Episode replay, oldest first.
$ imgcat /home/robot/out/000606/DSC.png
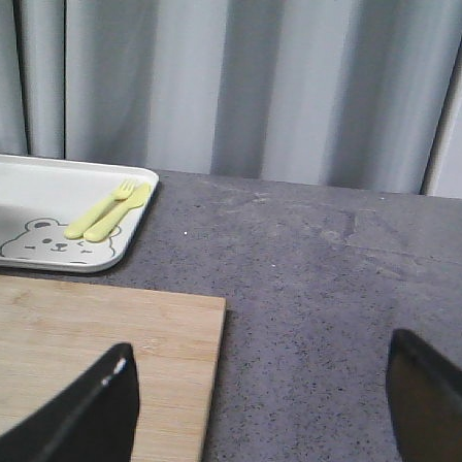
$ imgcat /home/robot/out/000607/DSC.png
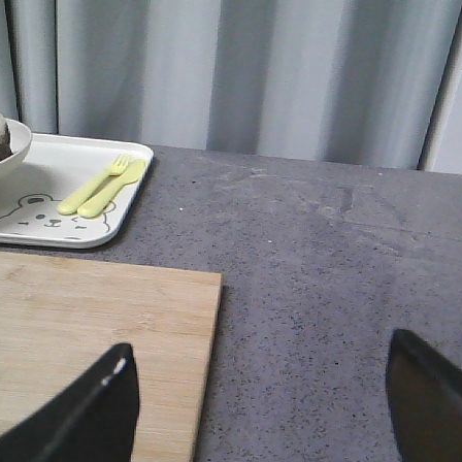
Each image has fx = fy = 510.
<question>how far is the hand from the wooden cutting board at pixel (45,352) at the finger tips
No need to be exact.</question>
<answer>Approx. 289 mm.</answer>
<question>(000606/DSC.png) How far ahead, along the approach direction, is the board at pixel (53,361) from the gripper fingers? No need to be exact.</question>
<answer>Approx. 219 mm.</answer>
